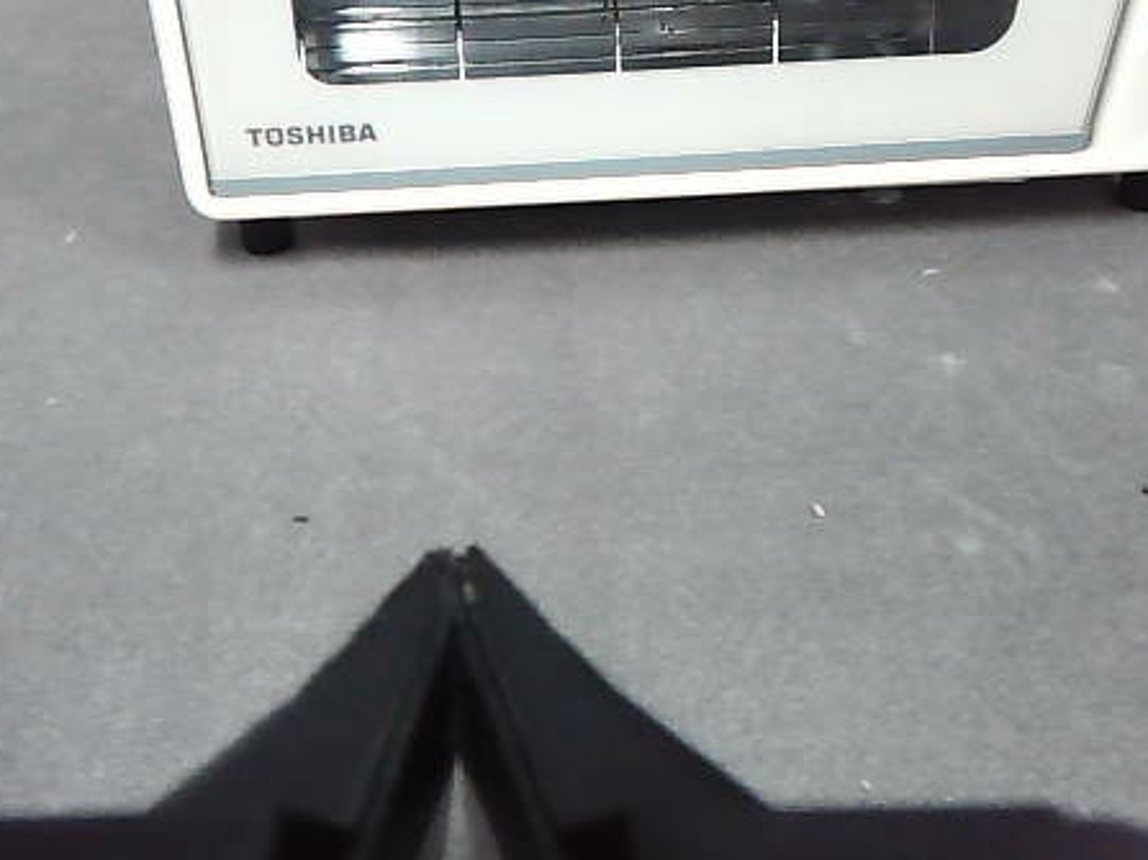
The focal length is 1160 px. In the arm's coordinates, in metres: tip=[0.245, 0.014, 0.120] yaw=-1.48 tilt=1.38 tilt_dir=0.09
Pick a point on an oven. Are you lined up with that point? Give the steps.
Oven: at (692, 119)
Going straight down, the gripper lands: below the image
Gap right in the image ≈ 0.076 m
Gap up in the image ≈ 0.272 m
Image right, in the arm's axes = (cos(yaw), sin(yaw)) = (cos(-1.48), sin(-1.48)) = (0.091, -0.996)
Image up, in the arm's axes = (-sin(yaw), cos(yaw)) = (0.996, 0.091)
Move = gap right × image right + gap up × image up = 0.076 × (0.091, -0.996) + 0.272 × (0.996, 0.091) = (0.278, -0.051) m
Goal = tip + move = (0.245, 0.014) + (0.278, -0.051) = (0.523, -0.037) m
Length of the move = √(0.278² + (-0.051)²) = 0.283 m
Lined up (within 0.02 m)? 0.283 ≥ 0.02, so no
